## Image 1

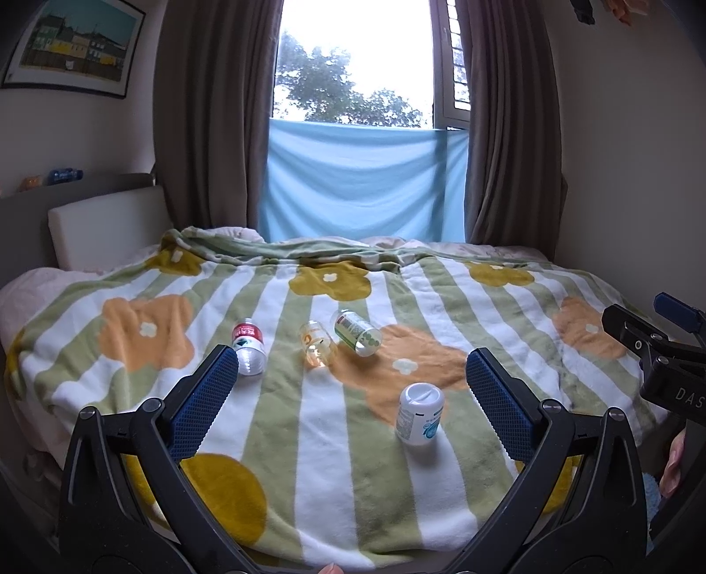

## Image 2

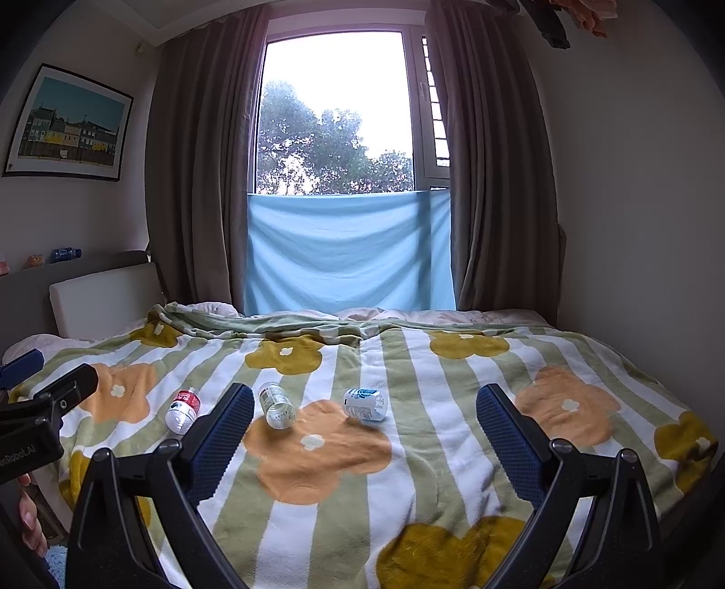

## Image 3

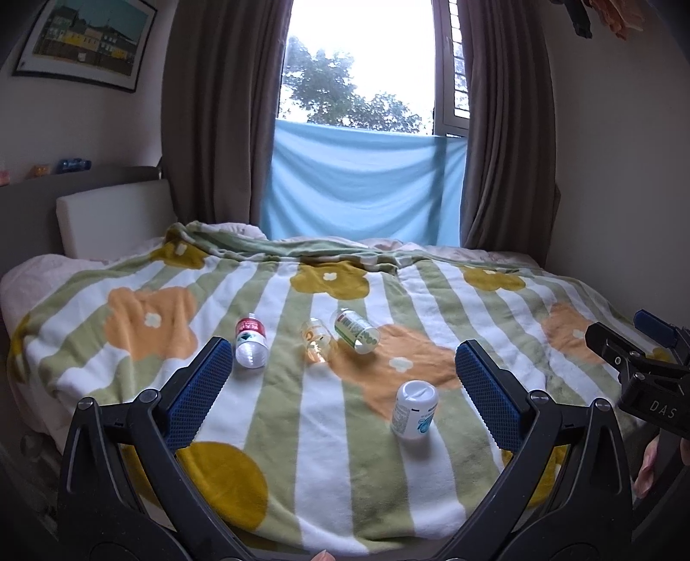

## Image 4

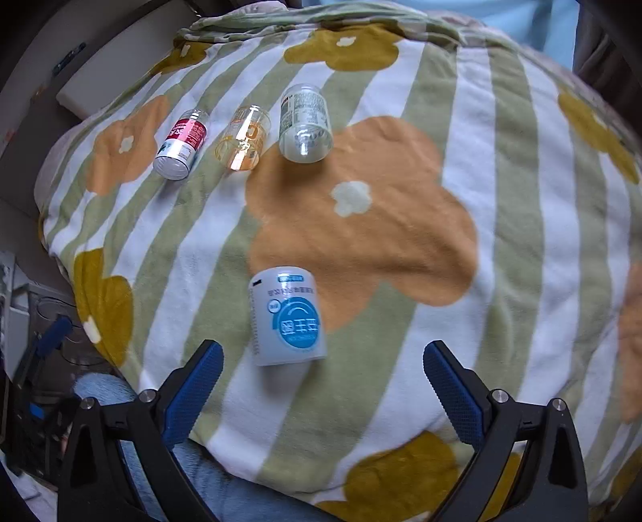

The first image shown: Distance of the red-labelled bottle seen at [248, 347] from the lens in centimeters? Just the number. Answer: 43.2
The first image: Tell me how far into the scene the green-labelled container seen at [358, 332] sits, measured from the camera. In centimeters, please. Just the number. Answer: 50.0
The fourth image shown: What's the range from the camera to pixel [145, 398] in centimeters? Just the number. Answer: 6.3
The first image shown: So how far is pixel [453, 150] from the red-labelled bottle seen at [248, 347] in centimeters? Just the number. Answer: 135.8
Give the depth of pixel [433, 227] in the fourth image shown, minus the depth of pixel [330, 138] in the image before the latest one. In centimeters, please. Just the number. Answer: -102.5
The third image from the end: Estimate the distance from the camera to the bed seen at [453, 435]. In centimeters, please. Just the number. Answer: 47.2
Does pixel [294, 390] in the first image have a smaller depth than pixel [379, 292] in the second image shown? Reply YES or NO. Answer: YES
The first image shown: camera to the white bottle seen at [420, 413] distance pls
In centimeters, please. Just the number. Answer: 30.5
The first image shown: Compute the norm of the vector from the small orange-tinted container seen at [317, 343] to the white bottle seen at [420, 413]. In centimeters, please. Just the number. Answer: 23.5
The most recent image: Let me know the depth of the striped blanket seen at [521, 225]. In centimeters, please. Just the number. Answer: 20.5
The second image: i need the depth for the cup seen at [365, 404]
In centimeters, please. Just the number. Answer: 51.8
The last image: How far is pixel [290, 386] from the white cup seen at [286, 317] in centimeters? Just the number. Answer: 8.2
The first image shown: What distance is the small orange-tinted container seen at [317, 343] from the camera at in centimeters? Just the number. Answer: 47.8
